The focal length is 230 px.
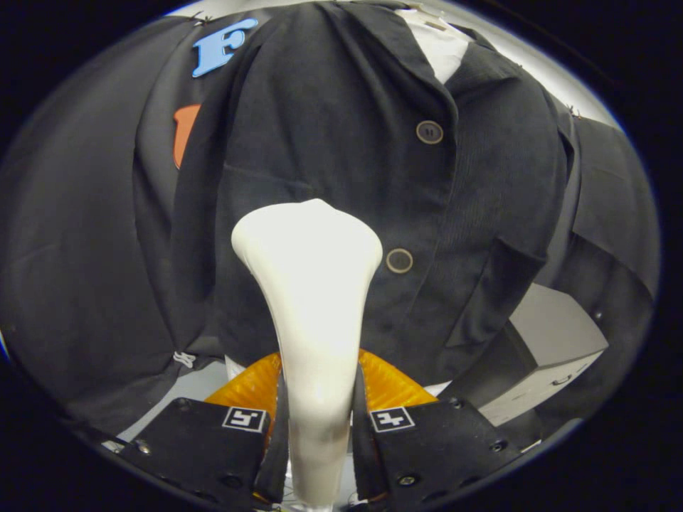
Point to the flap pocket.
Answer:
(489, 299)

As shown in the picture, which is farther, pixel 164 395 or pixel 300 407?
pixel 164 395

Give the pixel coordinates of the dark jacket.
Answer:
[353, 163]

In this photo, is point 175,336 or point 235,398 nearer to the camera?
point 235,398

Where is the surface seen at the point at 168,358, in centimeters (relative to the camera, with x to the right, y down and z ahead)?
(-90.6, 61.8, 86.8)

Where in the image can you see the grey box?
(556, 348)

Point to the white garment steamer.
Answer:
(309, 284)

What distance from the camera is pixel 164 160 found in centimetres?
54.3

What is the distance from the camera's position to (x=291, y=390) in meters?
0.09

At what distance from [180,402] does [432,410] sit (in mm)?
95

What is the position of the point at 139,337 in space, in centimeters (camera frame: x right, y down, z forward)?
(-89.2, 41.0, 68.1)

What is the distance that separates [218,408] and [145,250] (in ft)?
3.06

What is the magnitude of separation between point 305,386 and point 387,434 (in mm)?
52

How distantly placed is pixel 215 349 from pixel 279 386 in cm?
125.7

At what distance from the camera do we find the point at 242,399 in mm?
74

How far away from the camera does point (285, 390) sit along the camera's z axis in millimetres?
90

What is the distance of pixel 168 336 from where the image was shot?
2.786 feet

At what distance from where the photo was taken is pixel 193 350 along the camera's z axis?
995mm

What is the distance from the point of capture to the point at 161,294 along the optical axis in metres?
0.77

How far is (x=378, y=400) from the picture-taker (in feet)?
0.26

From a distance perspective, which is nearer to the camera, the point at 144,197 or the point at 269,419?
the point at 269,419
